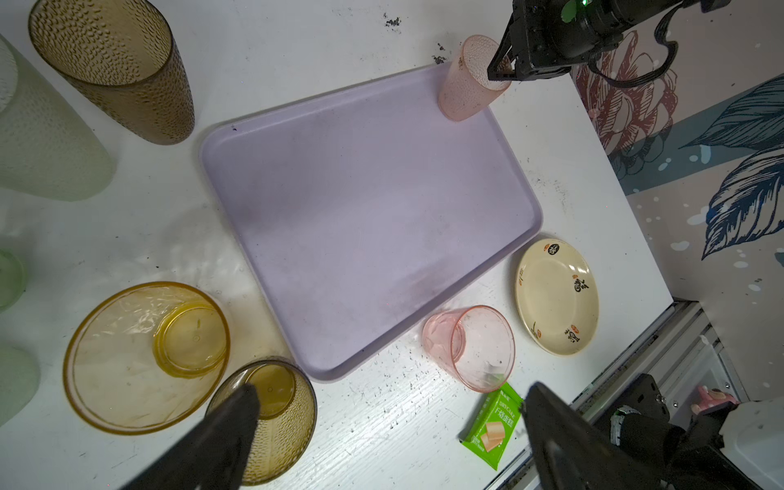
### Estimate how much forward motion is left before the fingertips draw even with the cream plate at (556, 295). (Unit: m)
Looks like 0.261 m.

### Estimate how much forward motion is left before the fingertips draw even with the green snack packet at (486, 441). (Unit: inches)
Approximately 4.7 in.

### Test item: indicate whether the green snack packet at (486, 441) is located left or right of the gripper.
Hmm, right.

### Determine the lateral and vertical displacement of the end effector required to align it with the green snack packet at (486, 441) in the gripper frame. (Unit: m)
Shift 0.110 m to the right and 0.244 m down.

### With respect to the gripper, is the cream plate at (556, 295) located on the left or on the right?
Right, as far as I can tell.

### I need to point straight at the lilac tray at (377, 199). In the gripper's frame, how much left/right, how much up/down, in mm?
The alignment correction needed for the lilac tray at (377, 199) in the end effector's frame is 13 mm to the left and 24 mm down.

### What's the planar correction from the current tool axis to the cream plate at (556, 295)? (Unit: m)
To line the gripper up with the cream plate at (556, 295) in its own frame, it should move 0.246 m to the right and 0.161 m down.

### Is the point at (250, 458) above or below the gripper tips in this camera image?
In the camera image, the point at (250, 458) is below the gripper tips.

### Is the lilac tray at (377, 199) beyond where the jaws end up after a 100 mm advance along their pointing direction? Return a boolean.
true

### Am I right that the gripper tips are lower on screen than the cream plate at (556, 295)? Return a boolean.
True.

